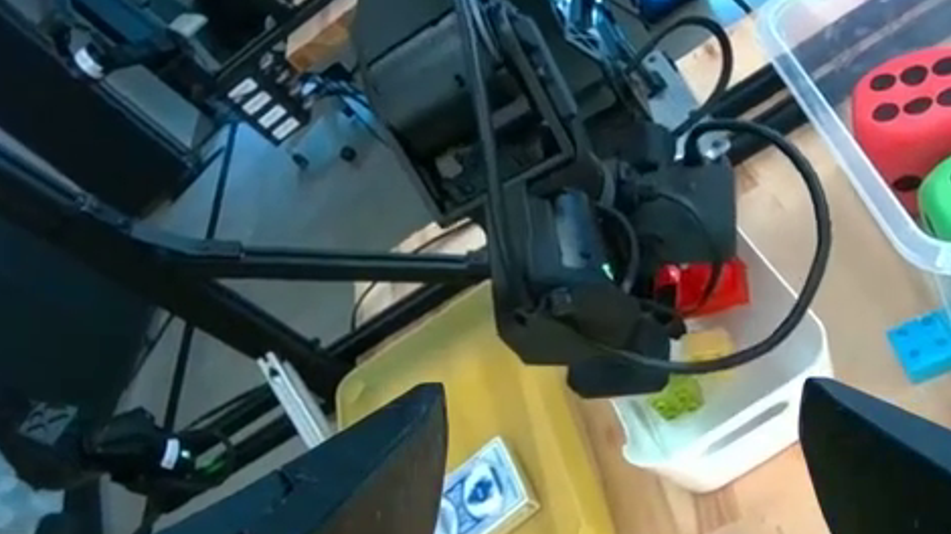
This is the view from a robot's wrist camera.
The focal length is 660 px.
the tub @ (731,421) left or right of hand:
right
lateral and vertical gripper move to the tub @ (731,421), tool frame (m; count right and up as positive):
[0.078, -0.138]
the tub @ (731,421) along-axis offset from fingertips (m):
0.232
